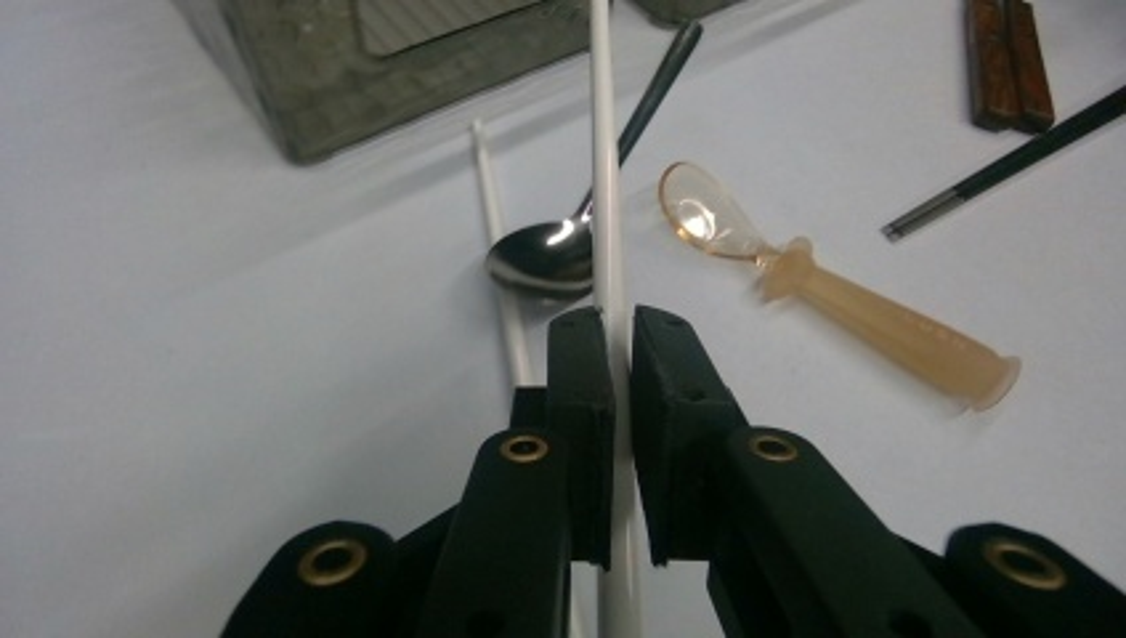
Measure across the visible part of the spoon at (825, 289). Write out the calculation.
True size ≈ 13.3 cm
Edge pixels: (660, 190), (1001, 395)
Size in the image = √((1001 - 660)² + (395 - 190)²) = 398 px
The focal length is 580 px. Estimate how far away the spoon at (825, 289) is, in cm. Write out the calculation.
Depth = focal length × true size / size in the image = 580 × 13.3 / 398 = 19.4 cm
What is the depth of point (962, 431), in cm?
18.7
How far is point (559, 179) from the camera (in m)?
0.220
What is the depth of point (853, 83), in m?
0.268
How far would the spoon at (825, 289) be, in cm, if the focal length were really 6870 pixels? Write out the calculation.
Depth = focal length × true size / size in the image = 6870 × 13.3 / 398 = 229.6 cm
